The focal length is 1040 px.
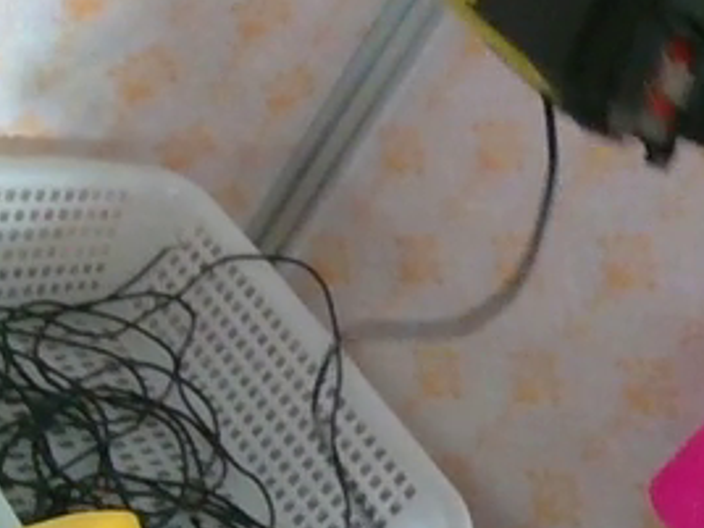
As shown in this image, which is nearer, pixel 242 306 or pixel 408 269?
pixel 242 306

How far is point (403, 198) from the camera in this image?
2.893ft

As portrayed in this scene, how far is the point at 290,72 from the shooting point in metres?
0.828

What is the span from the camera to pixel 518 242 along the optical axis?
0.817 m

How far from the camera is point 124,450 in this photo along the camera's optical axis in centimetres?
67.3

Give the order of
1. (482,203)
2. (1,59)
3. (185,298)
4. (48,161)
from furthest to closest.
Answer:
(482,203), (185,298), (48,161), (1,59)

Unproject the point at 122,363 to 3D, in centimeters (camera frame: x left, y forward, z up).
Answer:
(14.9, 72.7, -6.5)

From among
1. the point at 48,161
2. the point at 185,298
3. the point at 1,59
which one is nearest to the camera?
the point at 1,59

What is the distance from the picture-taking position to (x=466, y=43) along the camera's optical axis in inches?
32.52

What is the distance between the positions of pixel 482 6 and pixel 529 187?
528 mm

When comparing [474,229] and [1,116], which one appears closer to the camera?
[1,116]

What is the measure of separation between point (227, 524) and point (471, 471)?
26.8cm

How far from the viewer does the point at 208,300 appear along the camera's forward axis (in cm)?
73.6

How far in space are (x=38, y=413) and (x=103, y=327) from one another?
0.102 metres

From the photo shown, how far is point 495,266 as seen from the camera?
0.833m

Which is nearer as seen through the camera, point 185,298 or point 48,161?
point 48,161

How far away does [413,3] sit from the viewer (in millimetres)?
823

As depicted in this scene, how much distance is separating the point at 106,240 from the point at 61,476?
0.181m

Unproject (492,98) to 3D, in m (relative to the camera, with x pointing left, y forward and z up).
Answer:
(-0.113, 0.818, 0.133)

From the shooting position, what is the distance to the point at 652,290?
75.1 centimetres

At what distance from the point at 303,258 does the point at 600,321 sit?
29.5cm

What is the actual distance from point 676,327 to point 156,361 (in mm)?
368

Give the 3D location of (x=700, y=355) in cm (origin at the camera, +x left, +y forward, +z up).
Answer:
(-25.3, 73.3, -6.8)
